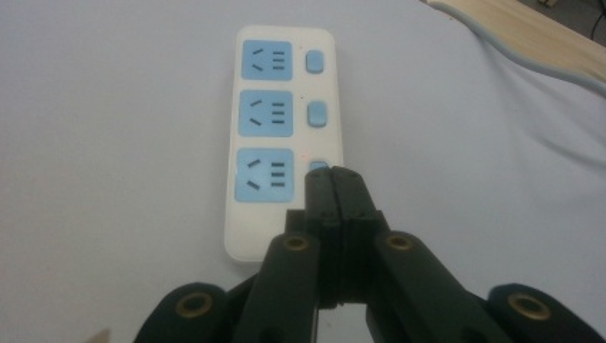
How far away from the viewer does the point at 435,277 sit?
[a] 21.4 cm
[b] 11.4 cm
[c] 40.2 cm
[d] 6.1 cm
[d]
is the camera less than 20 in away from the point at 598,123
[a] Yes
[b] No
[a]
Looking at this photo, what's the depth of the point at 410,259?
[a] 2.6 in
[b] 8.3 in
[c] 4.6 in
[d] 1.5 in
[a]
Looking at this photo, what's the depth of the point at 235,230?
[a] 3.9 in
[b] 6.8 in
[b]
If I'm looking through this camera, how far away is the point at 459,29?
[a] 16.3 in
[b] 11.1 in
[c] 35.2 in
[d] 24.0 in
[b]
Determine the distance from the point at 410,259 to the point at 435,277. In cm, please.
0.7 cm
